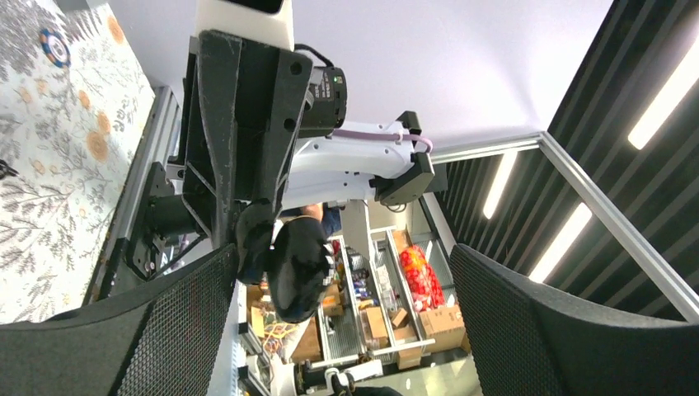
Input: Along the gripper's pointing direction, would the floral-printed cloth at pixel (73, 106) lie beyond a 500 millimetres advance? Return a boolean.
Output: false
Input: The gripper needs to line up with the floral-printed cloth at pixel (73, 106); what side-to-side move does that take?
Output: left: 31.7 centimetres
